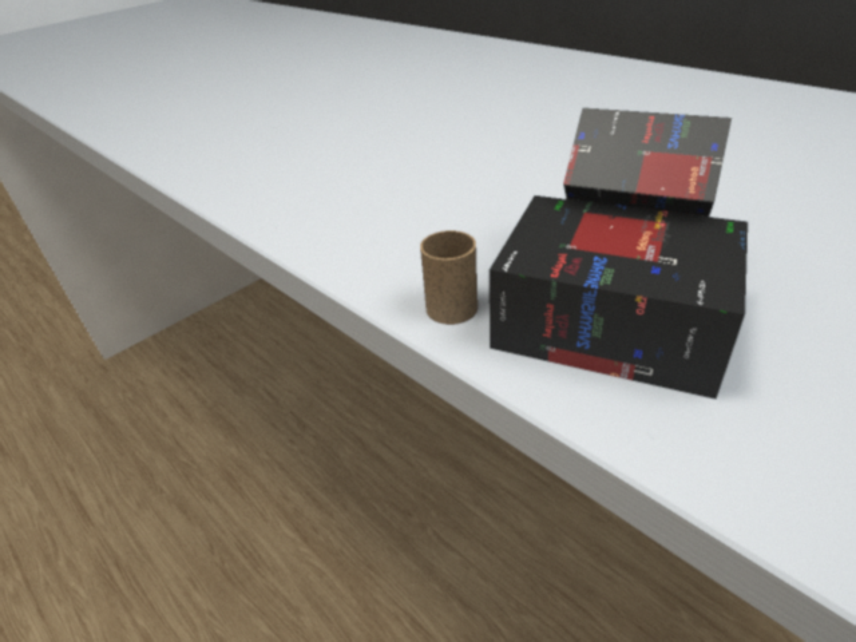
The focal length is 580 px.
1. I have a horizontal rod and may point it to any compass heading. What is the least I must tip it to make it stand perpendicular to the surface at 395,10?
Approximately 0 degrees
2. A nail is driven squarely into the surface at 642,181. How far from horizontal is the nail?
Approximately 52 degrees
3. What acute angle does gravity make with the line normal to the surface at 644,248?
Approximately 0 degrees
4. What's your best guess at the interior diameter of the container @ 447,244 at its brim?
Approximately 2.9 cm
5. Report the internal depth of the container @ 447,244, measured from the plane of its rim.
Approximately 4.1 cm
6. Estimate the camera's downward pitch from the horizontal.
Approximately 39 degrees
